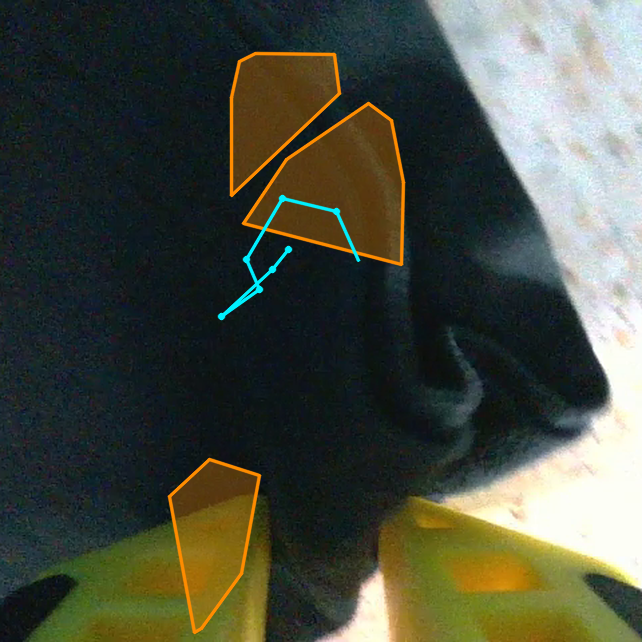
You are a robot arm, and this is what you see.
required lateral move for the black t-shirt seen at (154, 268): Left
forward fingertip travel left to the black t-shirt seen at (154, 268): 0.7 centimetres
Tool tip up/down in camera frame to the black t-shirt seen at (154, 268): Up
